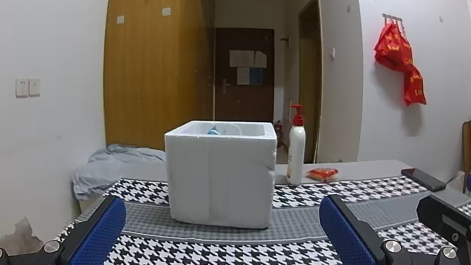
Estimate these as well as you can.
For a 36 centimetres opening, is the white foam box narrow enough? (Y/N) Y
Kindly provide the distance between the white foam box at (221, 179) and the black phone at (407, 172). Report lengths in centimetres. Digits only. 58.2
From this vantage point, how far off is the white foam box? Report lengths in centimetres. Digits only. 36.4
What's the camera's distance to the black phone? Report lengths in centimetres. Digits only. 52.9
